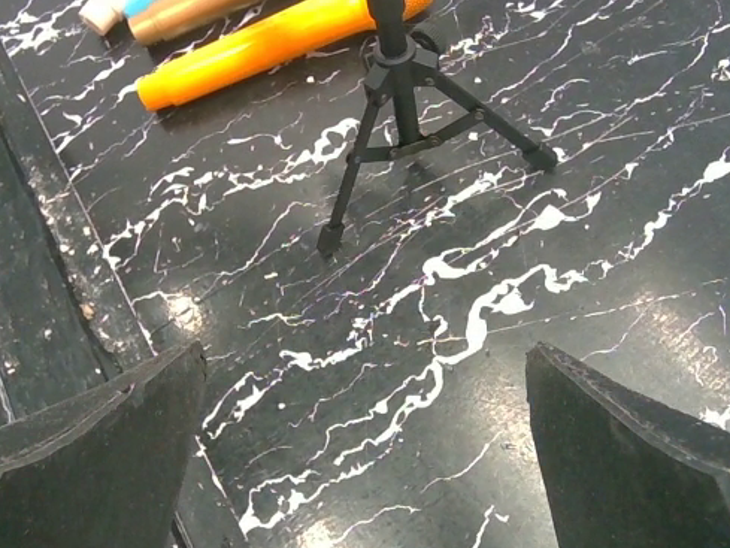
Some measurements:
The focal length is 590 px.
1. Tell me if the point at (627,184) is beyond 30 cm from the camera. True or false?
True
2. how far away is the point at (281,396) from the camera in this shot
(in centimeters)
35.0 cm
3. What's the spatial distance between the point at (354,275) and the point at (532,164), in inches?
5.3 in
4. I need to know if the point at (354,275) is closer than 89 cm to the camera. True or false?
True
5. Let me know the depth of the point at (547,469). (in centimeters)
12.9 cm
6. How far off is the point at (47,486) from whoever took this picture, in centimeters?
7.8 cm
